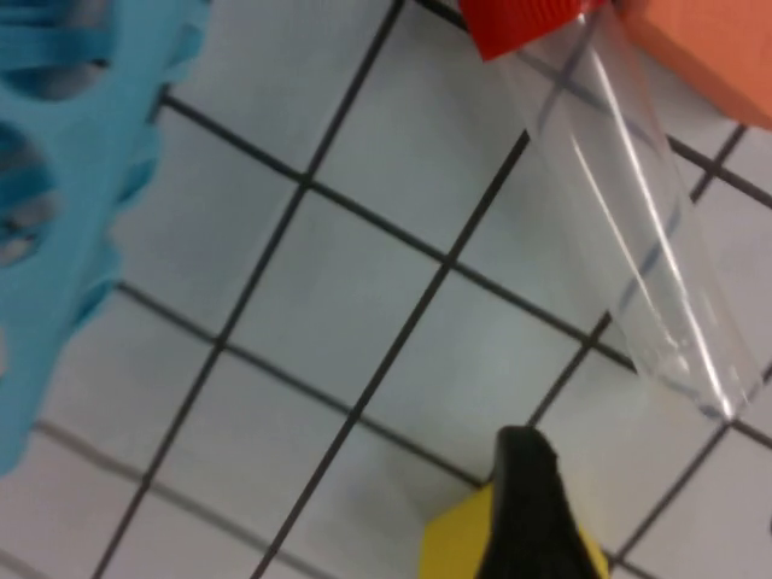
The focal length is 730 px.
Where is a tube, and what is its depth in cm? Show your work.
Location: (618, 205)
Edge pixels: (580, 250), (691, 202)
Apparent span = sqrt((691 - 580)^2 + (250 - 202)^2) = 121 px
True span: about 2.8 cm
Depth = focal length * true span / apparent span = 730 * 2.8 / 121 = 16.9 cm
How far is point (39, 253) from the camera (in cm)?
14.4
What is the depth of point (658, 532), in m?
0.20
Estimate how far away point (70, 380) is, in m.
0.21
